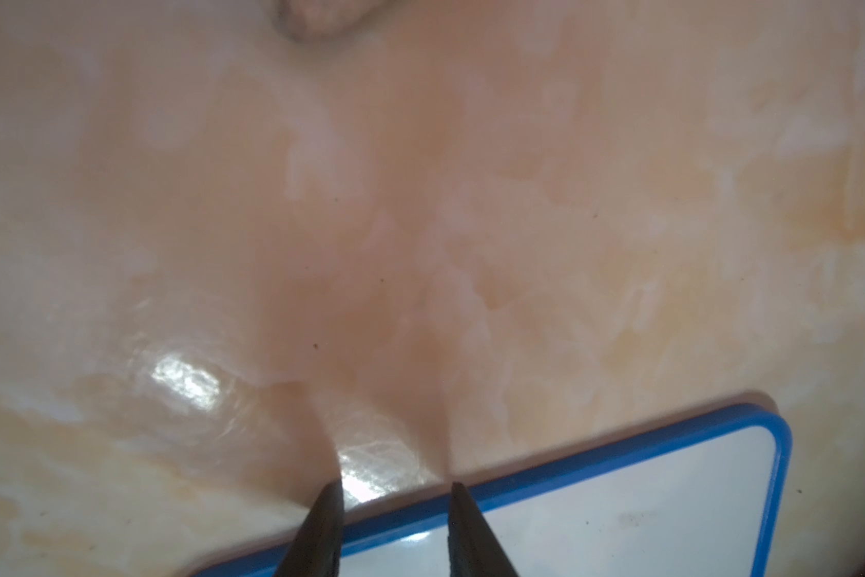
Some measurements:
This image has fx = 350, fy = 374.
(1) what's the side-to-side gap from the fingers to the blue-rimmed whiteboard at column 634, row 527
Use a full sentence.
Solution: The side offset from the fingertips to the blue-rimmed whiteboard at column 634, row 527 works out to 8.2 cm right.
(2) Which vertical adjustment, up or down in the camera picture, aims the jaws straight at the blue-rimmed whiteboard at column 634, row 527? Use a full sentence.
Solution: In image space, the end effector points at the blue-rimmed whiteboard at column 634, row 527 after moving down.
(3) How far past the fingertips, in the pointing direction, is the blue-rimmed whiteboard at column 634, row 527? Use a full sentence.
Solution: Depth-wise, along the approach, the blue-rimmed whiteboard at column 634, row 527 lies in front of the fingers by 1.1 cm.
